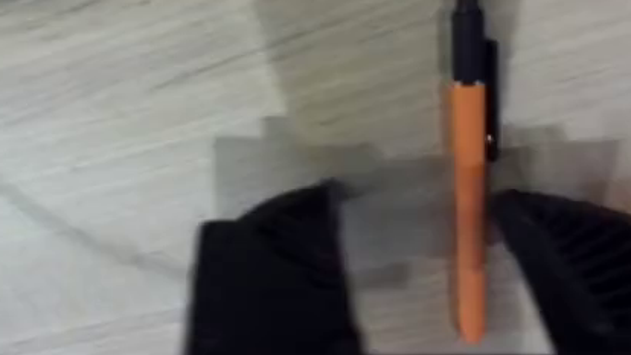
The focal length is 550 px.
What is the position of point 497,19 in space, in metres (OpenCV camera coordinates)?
(0.060, -0.052, 0.185)

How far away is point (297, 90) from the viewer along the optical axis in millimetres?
192

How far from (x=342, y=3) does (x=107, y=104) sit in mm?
88

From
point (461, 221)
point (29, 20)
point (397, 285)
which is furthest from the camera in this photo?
point (397, 285)

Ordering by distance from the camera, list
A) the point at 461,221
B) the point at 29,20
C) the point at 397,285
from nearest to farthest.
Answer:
the point at 29,20 → the point at 461,221 → the point at 397,285

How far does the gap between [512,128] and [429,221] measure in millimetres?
46

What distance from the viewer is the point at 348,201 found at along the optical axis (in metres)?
0.211

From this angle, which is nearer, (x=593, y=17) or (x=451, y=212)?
(x=593, y=17)

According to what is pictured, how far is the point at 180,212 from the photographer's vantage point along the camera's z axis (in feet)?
0.689

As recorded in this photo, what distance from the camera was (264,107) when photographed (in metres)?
0.194

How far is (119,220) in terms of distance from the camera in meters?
0.210

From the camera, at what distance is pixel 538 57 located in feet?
0.626

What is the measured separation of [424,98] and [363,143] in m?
0.027

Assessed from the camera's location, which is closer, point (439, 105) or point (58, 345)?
point (439, 105)

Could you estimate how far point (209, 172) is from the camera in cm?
20.4

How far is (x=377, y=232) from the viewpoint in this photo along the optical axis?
217mm

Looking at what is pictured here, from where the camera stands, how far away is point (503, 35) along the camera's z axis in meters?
0.187

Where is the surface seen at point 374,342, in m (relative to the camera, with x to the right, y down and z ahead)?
(0.025, 0.070, 0.240)

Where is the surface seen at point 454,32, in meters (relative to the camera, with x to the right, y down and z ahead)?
(0.045, -0.047, 0.180)

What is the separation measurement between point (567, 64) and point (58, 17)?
0.172m

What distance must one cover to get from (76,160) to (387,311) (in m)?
0.136

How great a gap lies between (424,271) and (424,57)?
3.42 inches

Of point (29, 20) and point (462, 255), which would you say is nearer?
point (29, 20)
